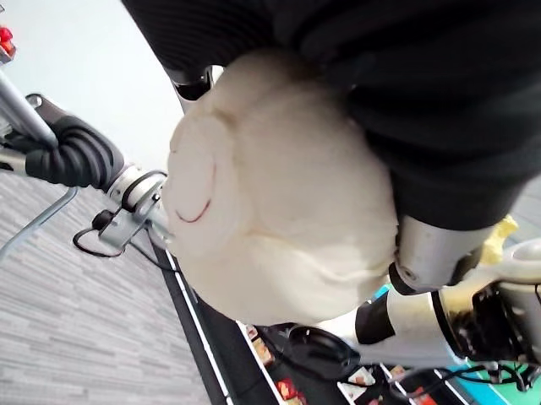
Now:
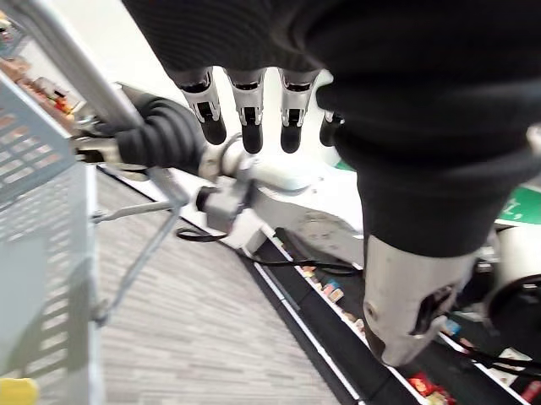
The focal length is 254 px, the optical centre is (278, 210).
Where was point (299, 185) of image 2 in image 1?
moved
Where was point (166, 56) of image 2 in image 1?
on the gripper
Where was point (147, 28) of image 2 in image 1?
on the gripper
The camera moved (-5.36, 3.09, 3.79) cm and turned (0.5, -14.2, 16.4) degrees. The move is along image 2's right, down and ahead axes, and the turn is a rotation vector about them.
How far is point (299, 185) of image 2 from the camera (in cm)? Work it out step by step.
Same point in image 1: it moved, so can't triangulate
Depth by eye: about 25.8 cm
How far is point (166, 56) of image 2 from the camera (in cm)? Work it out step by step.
Same point in image 1: it moves with the camera, so can't triangulate
Depth by eye: about 7.9 cm
